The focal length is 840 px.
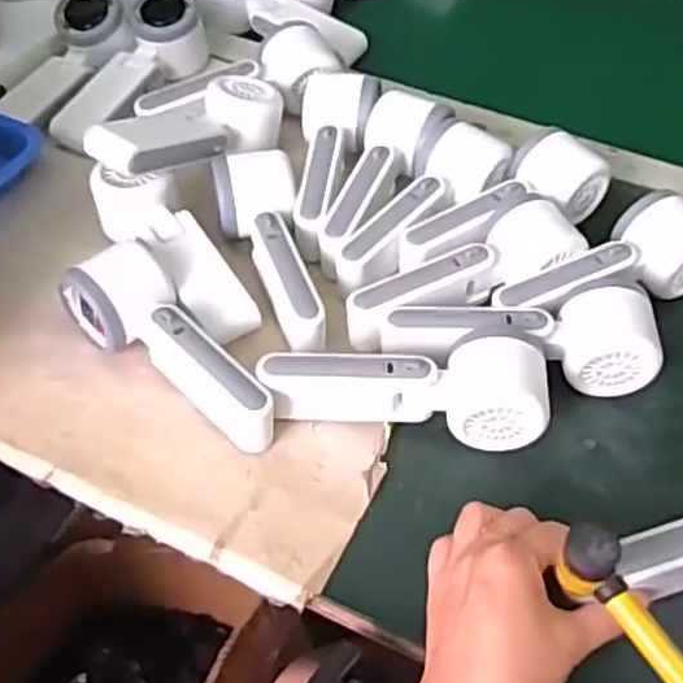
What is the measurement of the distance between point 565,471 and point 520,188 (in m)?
0.20

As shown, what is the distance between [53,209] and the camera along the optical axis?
0.66 metres

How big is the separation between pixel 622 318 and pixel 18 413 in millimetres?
374

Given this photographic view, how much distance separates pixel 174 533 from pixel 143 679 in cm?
55.8

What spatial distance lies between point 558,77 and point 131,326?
105.4cm

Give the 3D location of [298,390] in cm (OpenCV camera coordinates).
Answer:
(-2.6, 2.9, 49.1)

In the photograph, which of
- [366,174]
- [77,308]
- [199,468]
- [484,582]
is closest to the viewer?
[484,582]

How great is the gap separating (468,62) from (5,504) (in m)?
0.99

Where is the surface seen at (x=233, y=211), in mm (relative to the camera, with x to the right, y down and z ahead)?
(-74, -89, 577)

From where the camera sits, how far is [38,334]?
56.8 cm

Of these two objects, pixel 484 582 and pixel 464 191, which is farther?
pixel 464 191

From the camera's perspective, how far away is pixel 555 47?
134.1 cm

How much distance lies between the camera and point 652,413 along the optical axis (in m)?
0.52

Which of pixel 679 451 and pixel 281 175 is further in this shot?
pixel 281 175

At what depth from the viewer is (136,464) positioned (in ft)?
1.61

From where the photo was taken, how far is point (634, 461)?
497mm

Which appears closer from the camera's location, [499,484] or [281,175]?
[499,484]

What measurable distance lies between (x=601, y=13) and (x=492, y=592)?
116.8cm

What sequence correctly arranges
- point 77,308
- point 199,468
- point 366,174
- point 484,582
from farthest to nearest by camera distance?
point 366,174
point 77,308
point 199,468
point 484,582

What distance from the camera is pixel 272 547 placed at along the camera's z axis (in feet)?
1.50

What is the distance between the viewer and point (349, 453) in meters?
0.49

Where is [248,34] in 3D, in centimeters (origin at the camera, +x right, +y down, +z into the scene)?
(-8.6, -28.6, 78.9)

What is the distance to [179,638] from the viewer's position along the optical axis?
999 millimetres
